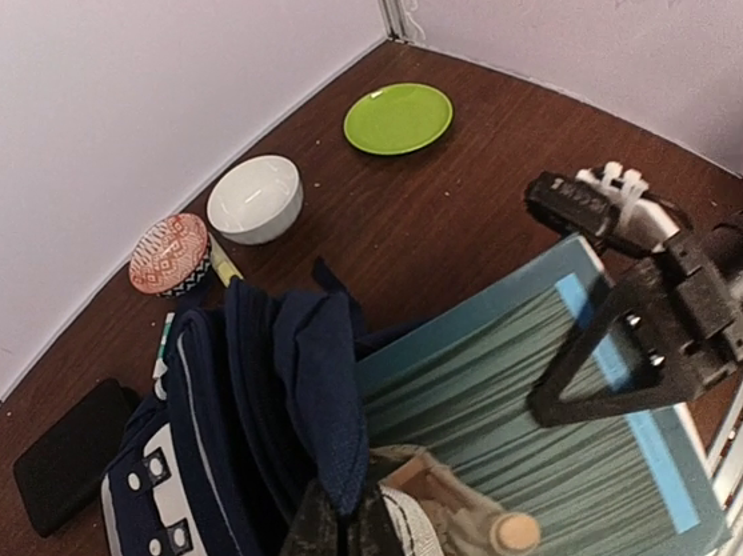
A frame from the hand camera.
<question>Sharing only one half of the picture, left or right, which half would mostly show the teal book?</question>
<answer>right</answer>
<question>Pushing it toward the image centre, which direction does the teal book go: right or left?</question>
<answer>left</answer>
